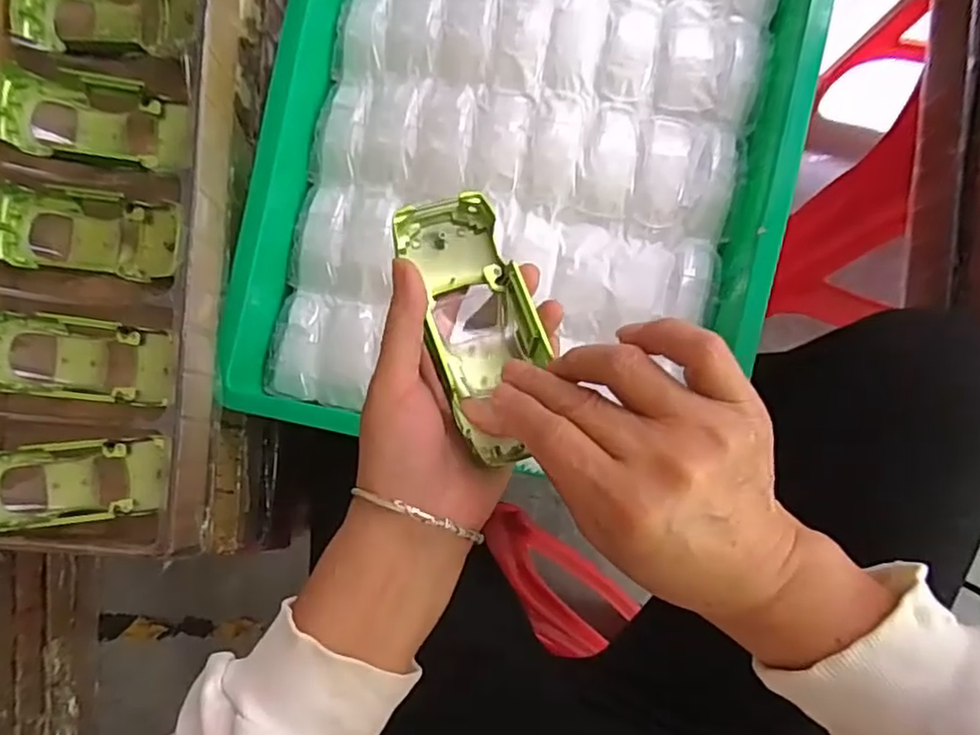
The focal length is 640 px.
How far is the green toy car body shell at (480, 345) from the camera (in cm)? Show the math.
Endpoints: (437, 202), (528, 459)
Actual span ~ 13.5 cm
Apparent span = sqrt((528 - 437)**2 + (459 - 202)**2) = 273 px
Distance from the camera = focal length * actual span / apparent span = 640 * 13.5 / 273 = 31.6 cm
